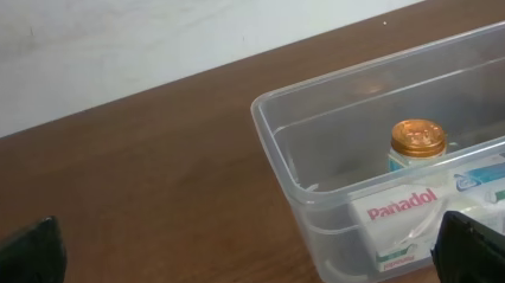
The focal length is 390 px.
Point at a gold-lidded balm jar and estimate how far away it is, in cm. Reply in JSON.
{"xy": [420, 140], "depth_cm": 29.1}
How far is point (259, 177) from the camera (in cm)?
37.8
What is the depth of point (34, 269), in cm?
8.2
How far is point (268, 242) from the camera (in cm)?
30.7
